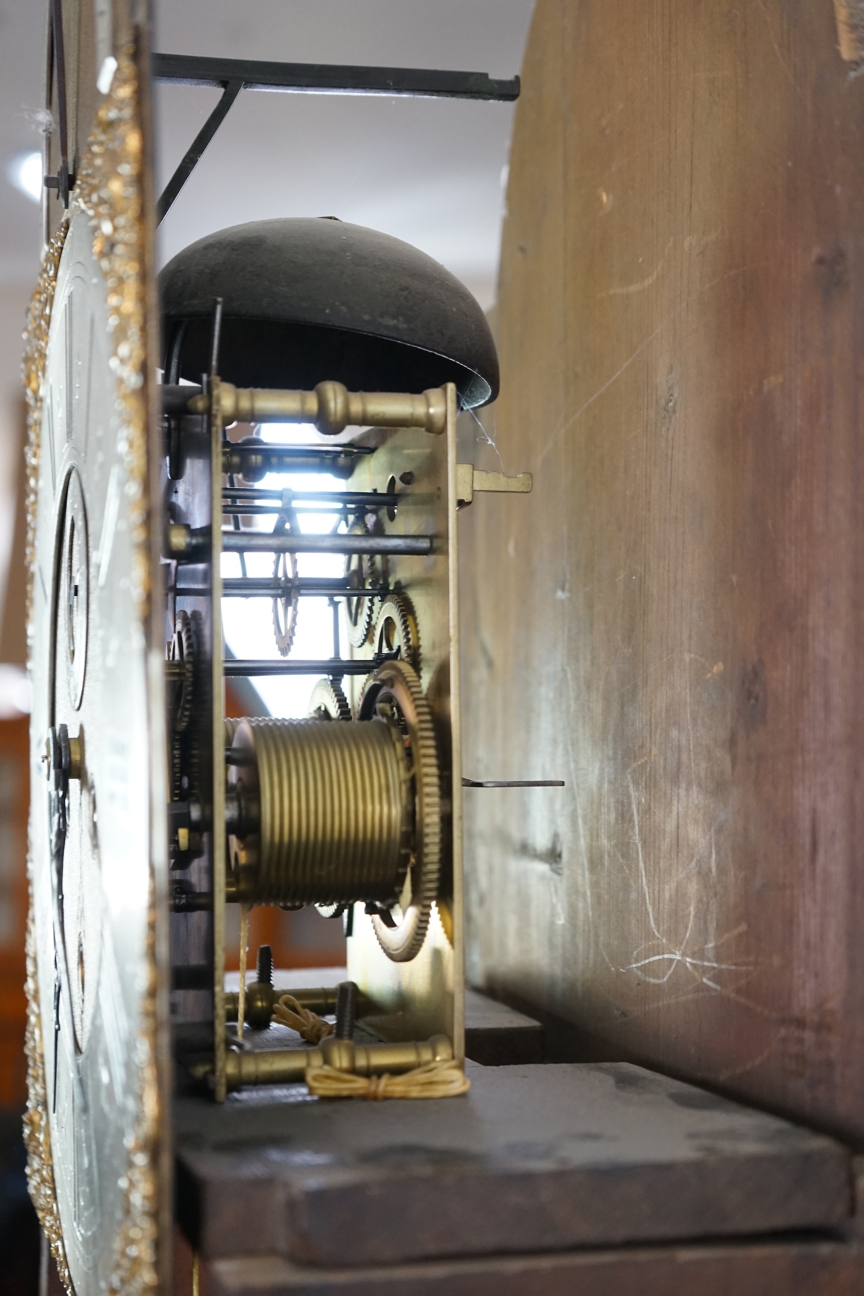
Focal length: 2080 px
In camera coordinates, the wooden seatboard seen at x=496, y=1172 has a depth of 56cm.
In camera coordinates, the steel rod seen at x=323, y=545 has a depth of 66cm.
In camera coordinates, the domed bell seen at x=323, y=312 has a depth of 69cm.
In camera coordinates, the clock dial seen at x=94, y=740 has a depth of 61cm.
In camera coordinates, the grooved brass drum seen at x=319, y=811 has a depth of 65cm.
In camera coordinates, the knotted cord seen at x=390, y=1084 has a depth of 63cm.
